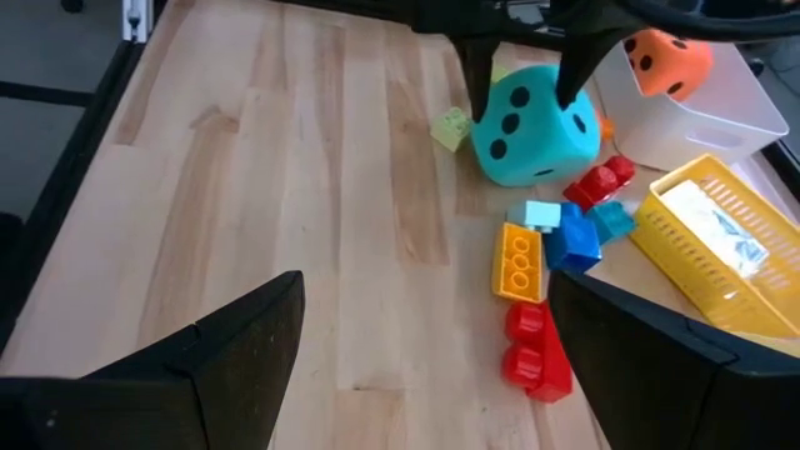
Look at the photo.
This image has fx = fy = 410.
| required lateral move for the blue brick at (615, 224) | right |
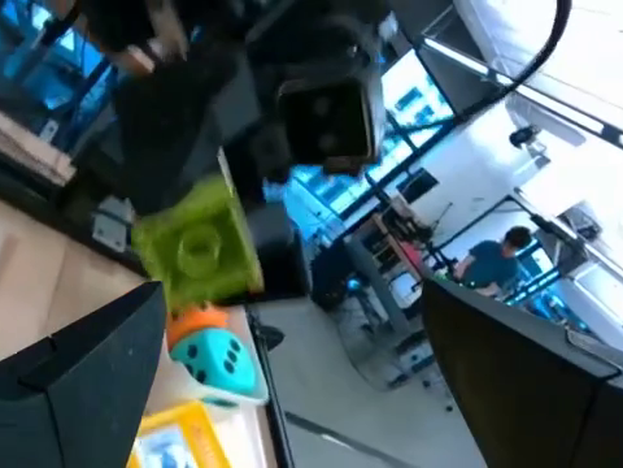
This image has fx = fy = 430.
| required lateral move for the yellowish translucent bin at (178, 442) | left |
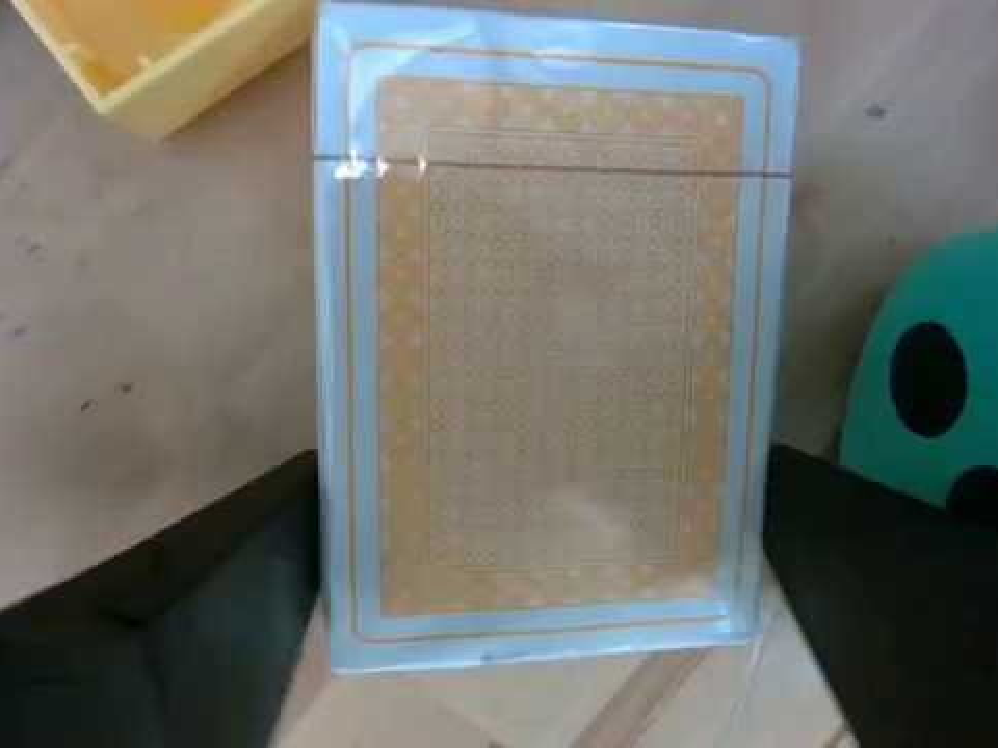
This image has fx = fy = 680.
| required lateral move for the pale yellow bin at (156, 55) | left |
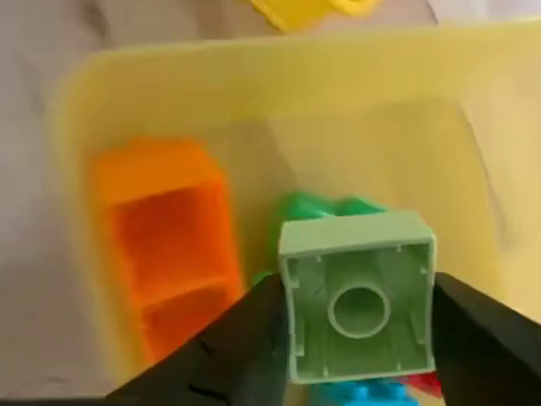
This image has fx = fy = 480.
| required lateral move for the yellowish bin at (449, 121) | right |
